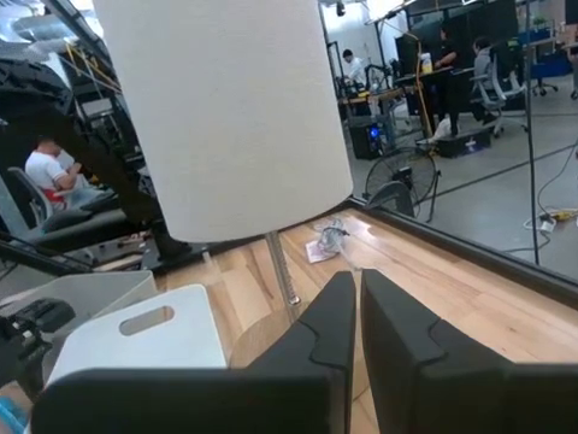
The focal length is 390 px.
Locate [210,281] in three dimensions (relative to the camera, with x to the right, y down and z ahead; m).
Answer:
(-0.128, 0.107, 0.657)

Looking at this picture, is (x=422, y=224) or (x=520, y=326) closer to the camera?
(x=520, y=326)

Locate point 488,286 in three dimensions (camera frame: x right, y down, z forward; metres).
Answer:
(0.229, 0.079, 0.428)

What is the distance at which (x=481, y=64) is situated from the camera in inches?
181.50

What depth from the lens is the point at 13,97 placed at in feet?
1.58

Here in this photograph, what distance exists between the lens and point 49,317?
0.40m

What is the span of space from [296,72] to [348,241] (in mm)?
438

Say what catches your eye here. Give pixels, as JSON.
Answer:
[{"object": "seated person", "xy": [53, 170]}]

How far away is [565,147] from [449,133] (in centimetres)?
138.8

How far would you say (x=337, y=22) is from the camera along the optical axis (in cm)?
527.8

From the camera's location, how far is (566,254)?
80.25 inches

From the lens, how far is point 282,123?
0.25m

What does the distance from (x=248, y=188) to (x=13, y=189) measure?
6.38m

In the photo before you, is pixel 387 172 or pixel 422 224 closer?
pixel 422 224

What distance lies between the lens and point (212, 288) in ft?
2.06

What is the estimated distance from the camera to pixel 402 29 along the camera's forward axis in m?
4.86

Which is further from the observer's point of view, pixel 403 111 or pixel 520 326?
pixel 403 111

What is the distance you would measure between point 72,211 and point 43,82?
703mm
